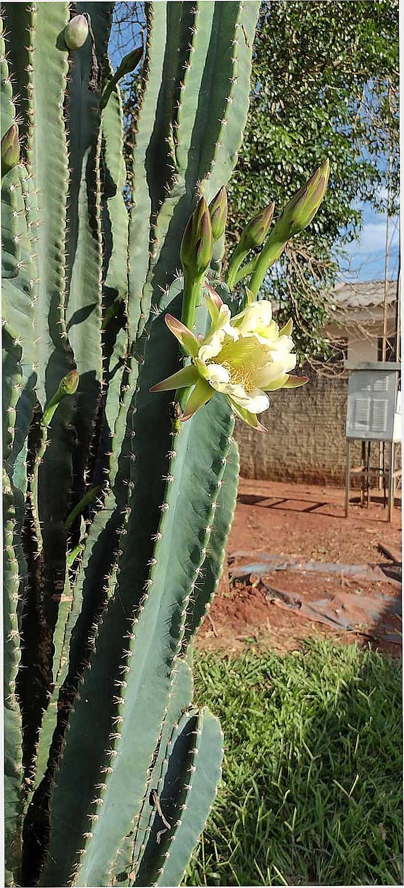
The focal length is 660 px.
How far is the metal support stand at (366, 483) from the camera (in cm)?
309.6
